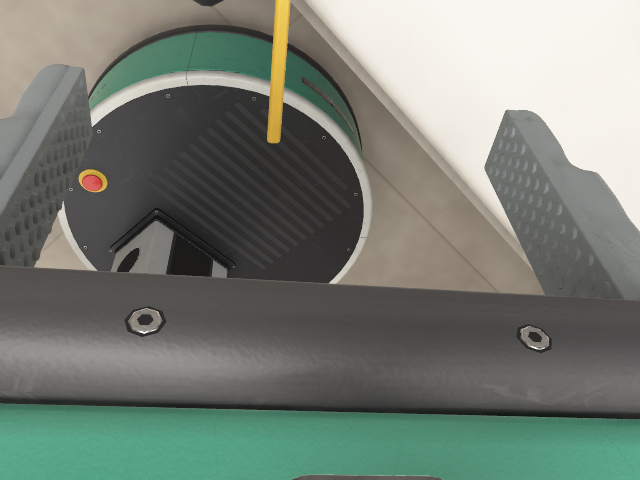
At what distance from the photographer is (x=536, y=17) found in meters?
0.375

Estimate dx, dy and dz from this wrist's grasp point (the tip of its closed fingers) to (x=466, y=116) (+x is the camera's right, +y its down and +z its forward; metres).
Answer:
(0.109, -0.055, 0.258)

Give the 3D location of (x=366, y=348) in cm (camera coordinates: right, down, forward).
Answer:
(0.6, 1.4, 7.3)

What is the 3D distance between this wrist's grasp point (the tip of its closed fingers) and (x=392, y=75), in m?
0.252

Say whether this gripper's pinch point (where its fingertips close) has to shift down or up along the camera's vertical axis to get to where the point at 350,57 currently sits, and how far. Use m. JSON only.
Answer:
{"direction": "up", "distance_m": 0.103}

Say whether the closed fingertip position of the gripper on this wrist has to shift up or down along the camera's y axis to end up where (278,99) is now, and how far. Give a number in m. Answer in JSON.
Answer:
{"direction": "up", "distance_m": 0.048}

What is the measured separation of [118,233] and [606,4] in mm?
920

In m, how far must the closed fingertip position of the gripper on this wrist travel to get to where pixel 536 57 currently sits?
0.290

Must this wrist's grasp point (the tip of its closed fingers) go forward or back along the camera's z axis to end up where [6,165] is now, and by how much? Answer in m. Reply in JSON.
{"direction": "back", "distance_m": 0.050}

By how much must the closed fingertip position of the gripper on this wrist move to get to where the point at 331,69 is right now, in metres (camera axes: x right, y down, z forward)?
(0.029, -0.314, 1.034)

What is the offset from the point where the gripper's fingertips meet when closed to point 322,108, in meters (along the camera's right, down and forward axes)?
(0.009, -0.187, 0.822)

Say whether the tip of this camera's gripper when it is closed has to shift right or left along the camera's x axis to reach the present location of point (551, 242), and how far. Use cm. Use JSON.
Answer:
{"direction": "right", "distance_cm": 5.7}

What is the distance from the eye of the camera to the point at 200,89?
3.013 feet

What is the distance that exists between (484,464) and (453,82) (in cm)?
37.1

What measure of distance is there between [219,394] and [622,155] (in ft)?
1.514

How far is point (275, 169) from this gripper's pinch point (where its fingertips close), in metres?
0.868

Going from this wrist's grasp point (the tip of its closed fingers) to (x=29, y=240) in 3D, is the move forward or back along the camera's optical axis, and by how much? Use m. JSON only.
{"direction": "back", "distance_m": 0.045}

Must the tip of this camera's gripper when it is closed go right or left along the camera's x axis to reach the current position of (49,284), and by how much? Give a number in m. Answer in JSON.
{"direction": "left", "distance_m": 0.029}

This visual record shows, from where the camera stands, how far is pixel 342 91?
1.152 metres

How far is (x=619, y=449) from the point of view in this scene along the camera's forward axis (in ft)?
0.217
